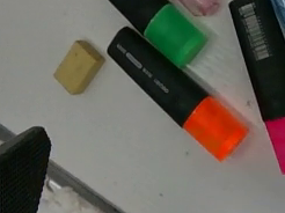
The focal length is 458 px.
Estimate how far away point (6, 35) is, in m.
0.35
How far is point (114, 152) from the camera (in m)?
0.32
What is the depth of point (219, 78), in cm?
28.3
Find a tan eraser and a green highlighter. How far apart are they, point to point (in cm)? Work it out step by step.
Tan eraser: at (79, 67), depth ≈ 30.9 cm
Green highlighter: at (140, 0), depth ≈ 28.3 cm
Difference across the image ≈ 6.0 cm
Depth difference = 30.9 − 28.3 = 2.6 cm
Straight-line distance = √(difference across the image² + depth difference²) = √(6.0² + 2.6²) = 6.5 cm
